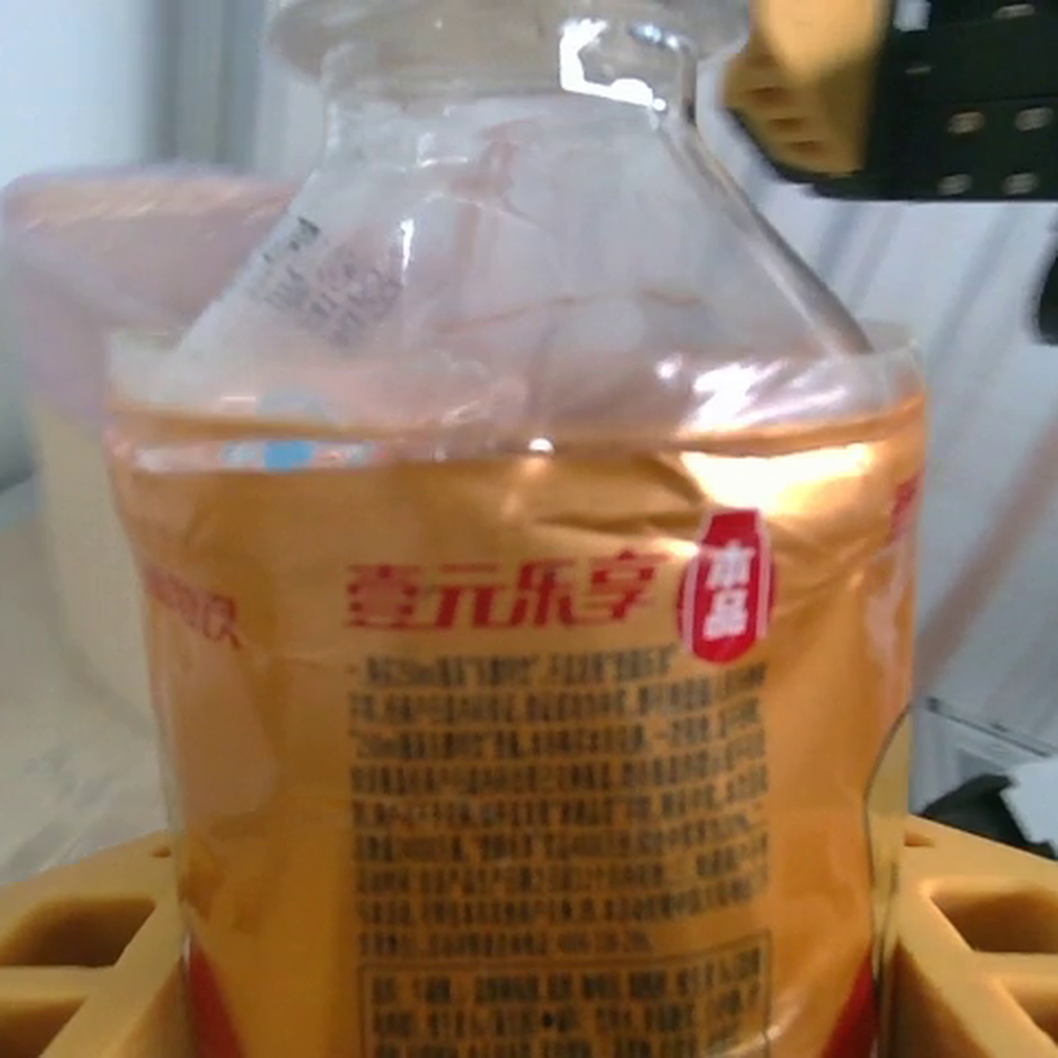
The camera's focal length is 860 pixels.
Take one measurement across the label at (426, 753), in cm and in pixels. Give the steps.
True size ≈ 4.8 cm
Opposite edges: (169, 766), (898, 731)
Size in pixels = sqrt((898 - 169)^2 + (766 - 731)^2) = 730 px
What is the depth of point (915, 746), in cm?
74.4
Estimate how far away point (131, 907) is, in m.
0.07
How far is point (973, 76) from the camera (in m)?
0.22
